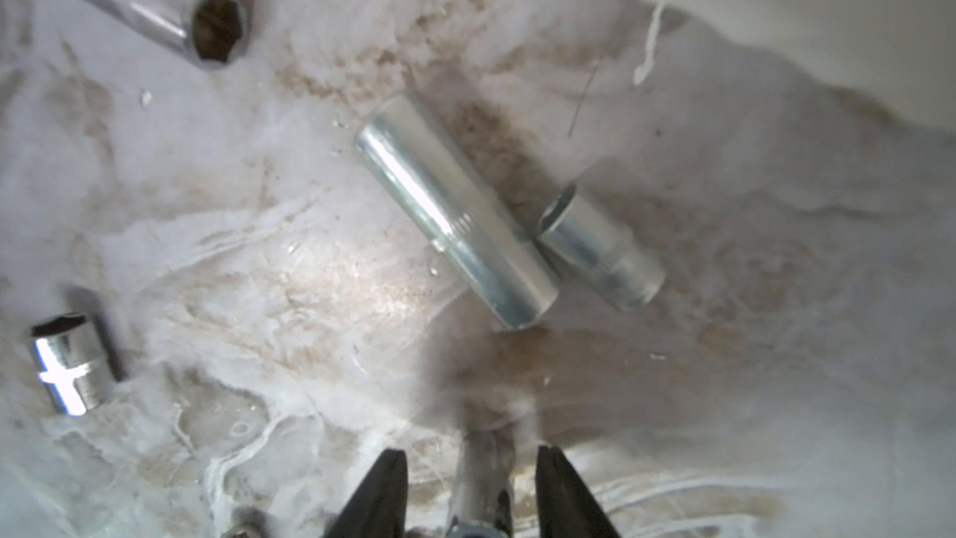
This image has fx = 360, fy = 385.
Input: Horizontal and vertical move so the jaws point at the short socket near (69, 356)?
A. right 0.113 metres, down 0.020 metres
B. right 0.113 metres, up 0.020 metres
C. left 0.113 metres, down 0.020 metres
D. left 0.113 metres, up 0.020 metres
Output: D
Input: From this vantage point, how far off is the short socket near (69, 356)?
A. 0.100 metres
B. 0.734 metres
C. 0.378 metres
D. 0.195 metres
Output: A
